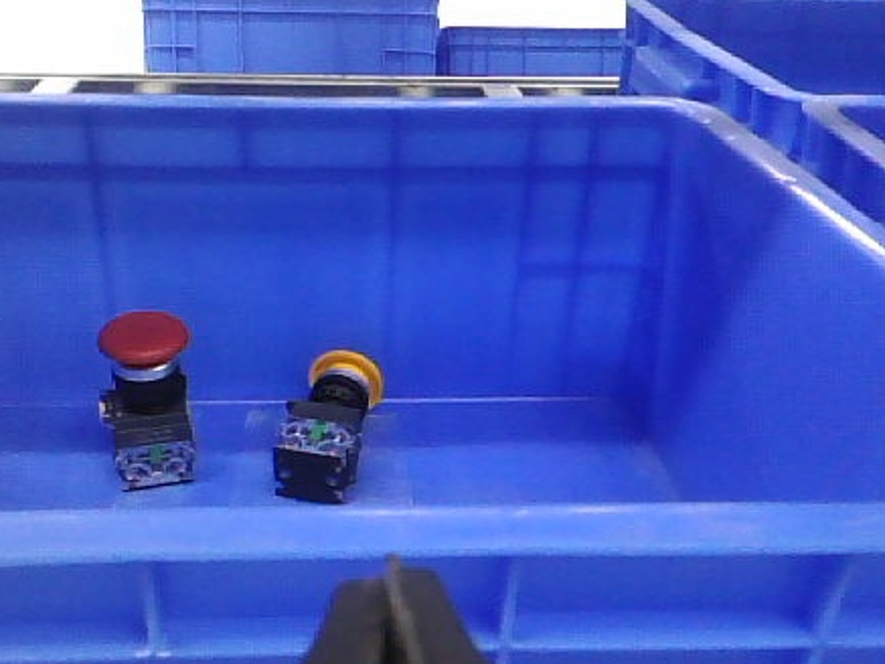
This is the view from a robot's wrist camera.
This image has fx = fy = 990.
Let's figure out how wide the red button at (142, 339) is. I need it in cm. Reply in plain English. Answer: Close to 3.7 cm.
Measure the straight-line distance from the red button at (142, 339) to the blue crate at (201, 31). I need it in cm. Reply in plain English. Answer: Straight line: 73.9 cm.
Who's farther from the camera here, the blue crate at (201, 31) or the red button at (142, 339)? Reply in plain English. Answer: The blue crate is more distant.
